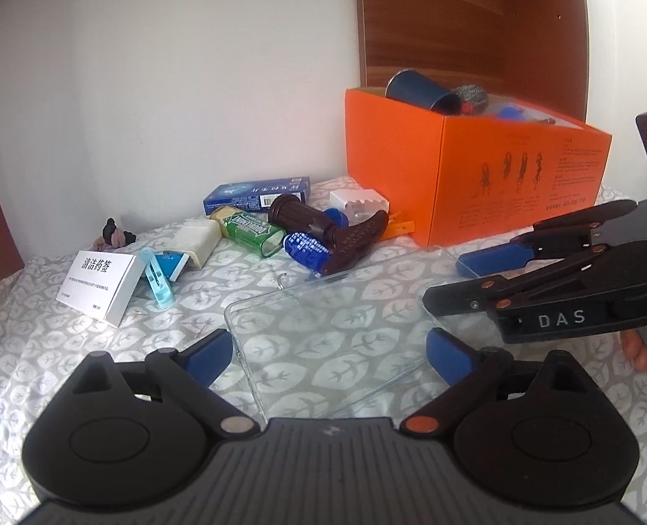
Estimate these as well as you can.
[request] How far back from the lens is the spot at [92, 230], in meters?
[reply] 0.276 m
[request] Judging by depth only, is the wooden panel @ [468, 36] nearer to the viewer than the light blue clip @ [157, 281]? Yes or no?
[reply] no
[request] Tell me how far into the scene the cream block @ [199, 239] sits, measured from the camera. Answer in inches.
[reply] 8.9 in
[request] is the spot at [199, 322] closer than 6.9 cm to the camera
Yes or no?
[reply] no
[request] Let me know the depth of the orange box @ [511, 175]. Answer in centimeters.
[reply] 20.2 cm
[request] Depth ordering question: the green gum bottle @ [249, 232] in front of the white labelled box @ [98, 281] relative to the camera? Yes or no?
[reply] no
